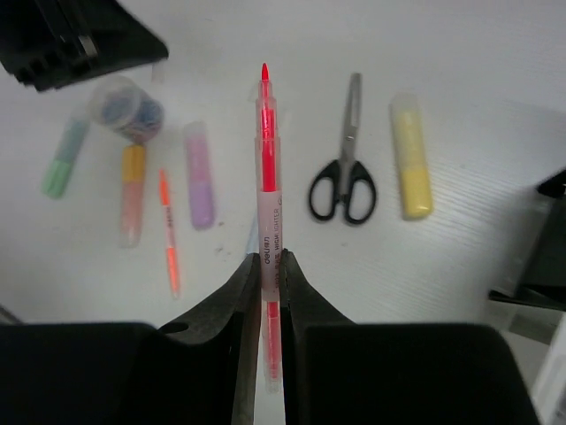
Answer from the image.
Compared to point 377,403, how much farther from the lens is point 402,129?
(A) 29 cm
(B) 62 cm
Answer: (A)
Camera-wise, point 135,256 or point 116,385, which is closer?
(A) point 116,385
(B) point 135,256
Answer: (A)
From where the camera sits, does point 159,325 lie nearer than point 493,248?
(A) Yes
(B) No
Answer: (B)
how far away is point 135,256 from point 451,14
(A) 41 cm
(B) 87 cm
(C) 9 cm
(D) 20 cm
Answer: (A)
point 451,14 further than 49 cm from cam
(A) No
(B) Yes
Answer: (A)
